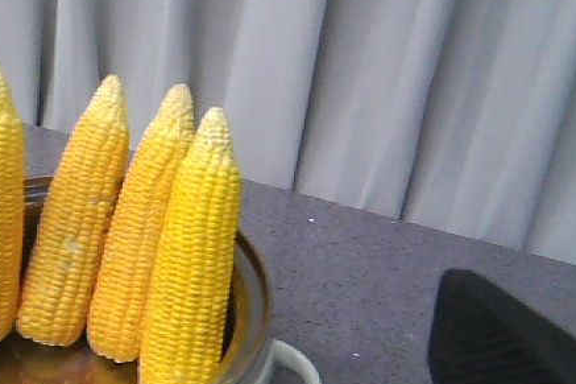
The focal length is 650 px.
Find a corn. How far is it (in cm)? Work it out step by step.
Pixel: (193, 264)
Opposite edges: (157, 253), (233, 263)
Size in the image = √((233 - 157)² + (263 - 253)²) = 77 px
Physical size ≈ 4.6 cm
Distance = focal length · physical size / size in the image = 650 · 4.6 / 77 = 38.8 cm
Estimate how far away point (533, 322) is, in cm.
9.7
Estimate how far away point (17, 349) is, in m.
0.425
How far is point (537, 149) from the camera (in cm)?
65.1
